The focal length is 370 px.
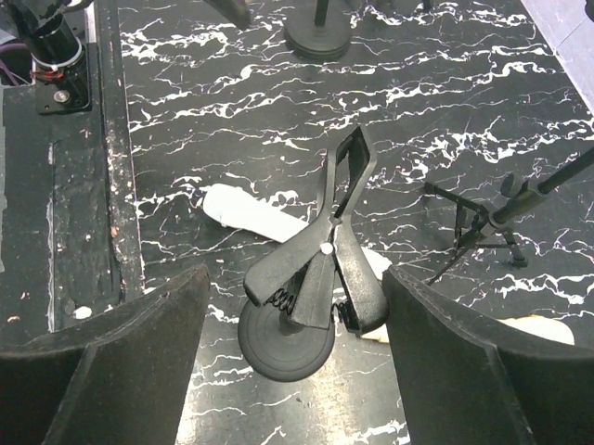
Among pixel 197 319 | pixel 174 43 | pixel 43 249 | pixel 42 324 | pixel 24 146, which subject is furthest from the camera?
pixel 174 43

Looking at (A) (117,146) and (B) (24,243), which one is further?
(A) (117,146)

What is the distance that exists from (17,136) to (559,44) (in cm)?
84.9

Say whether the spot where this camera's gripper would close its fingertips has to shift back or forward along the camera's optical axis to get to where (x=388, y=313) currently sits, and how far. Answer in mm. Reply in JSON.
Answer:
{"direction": "back", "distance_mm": 24}

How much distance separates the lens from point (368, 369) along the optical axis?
1.335ft

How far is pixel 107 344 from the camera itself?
72 millimetres

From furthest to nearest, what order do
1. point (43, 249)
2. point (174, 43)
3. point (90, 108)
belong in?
point (174, 43) → point (90, 108) → point (43, 249)

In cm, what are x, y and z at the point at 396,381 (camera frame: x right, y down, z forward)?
(11.1, 17.4, 40.4)

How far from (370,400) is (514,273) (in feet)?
0.812

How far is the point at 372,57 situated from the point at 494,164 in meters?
0.252

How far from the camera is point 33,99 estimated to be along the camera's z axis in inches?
19.61

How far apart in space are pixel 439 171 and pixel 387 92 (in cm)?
14.9

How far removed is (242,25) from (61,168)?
40.3 centimetres

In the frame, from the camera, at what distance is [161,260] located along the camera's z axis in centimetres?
43.2

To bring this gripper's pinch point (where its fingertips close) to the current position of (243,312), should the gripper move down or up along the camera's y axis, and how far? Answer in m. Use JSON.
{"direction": "down", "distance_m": 0.079}

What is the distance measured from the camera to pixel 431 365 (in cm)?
9.6

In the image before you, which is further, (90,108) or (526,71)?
(526,71)

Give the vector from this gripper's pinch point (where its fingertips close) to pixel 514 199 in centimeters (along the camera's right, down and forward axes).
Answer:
(20.4, -4.4, 18.7)

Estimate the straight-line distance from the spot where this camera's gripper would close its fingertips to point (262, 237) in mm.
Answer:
307

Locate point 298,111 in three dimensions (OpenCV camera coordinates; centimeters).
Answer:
(0.1, -16.6, 52.8)

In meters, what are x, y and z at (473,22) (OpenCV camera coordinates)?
(0.309, -0.357, 0.630)

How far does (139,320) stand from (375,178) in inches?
17.47

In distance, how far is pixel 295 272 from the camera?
125mm

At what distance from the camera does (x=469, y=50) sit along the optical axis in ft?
1.983

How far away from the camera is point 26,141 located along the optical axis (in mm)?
474

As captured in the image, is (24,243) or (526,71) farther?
(526,71)

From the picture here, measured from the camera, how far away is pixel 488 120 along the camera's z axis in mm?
553
